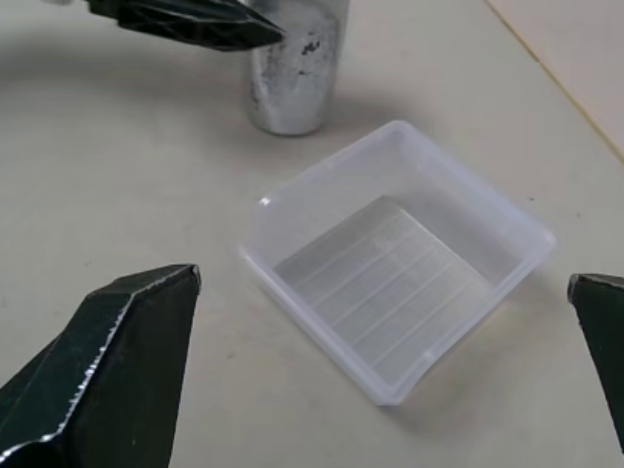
distance from camera to the spot at 455,214? Use centimetres. Roughly is fine. Return JSON. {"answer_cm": 32}
distance from camera to the spot at 514,42? Use centimetres. Roughly is fine. Return JSON. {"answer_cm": 44}
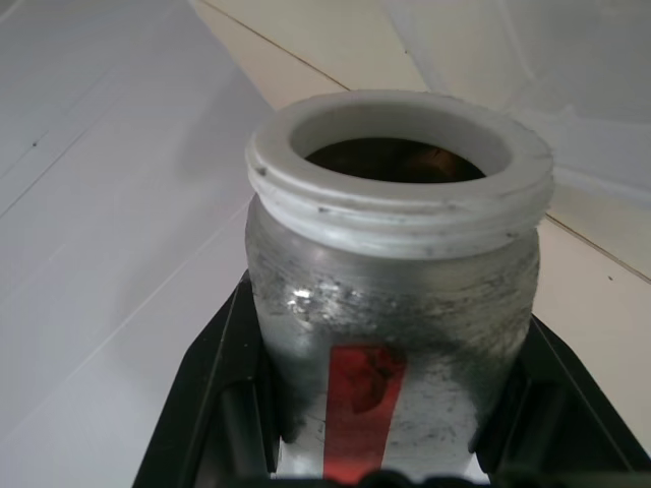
distance from camera to the spot at 386,232? Use centimetres. Roughly is fine. Return JSON. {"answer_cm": 5}
distance from camera to the spot at 478,124? Use centimetres. Roughly is fine. Return JSON. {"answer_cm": 6}
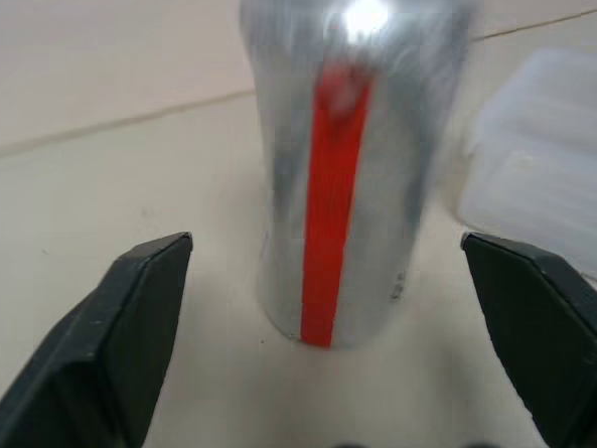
distance from camera to the spot at 302,414? Use centimetres. Roughly is fine. Return JSON. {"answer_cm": 11}
distance from camera to the spot at 285,344? Use centimetres. Roughly is fine. Return JSON. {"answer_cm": 12}
